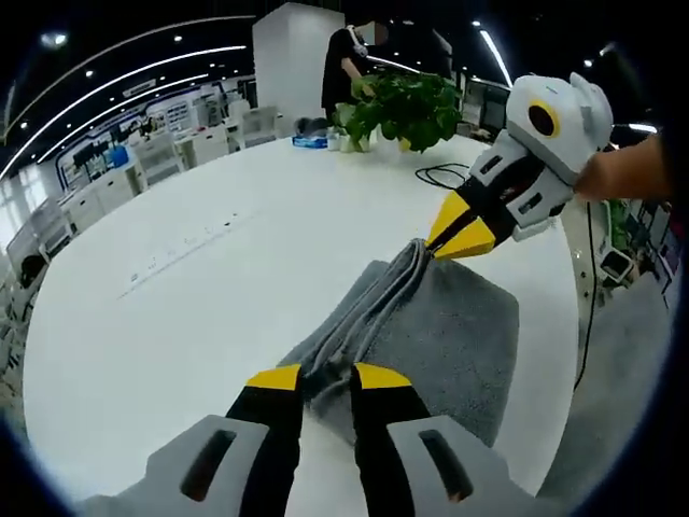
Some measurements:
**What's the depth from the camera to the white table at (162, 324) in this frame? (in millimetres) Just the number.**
218

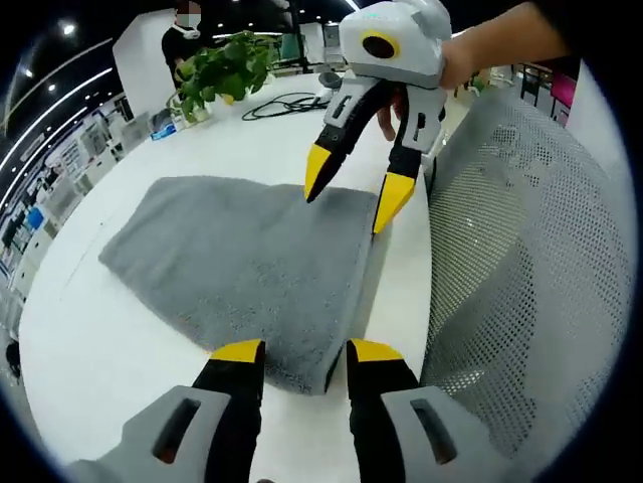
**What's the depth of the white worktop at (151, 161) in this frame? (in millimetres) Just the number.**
468

